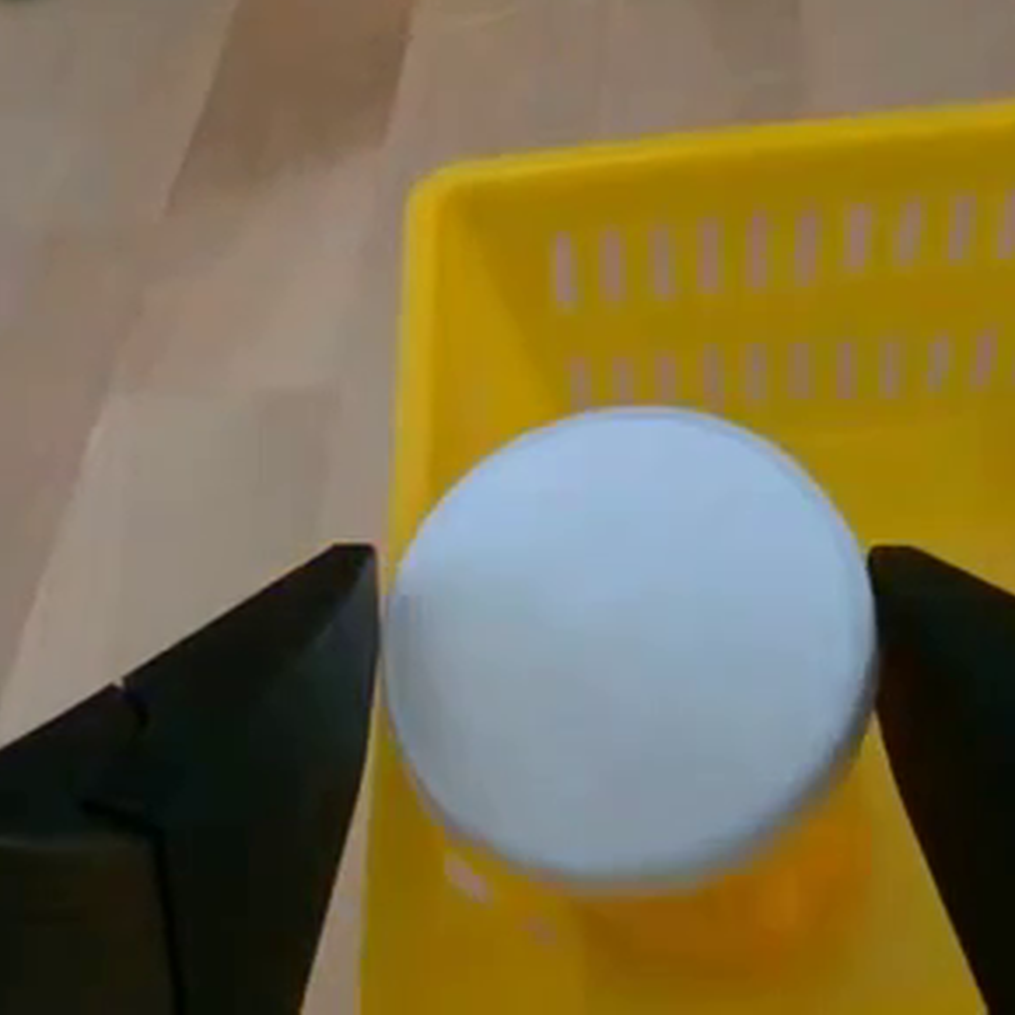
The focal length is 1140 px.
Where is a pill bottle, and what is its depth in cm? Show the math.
Pixel: (635, 652)
Endpoints: (383, 647), (876, 647)
Apparent size = 876 - 383 = 493 px
True size ≈ 4.1 cm
Depth = focal length · true size / apparent size = 1140 · 4.1 / 493 = 9.5 cm
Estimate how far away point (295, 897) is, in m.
0.08
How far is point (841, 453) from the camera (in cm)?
18.5
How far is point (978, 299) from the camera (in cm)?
16.9
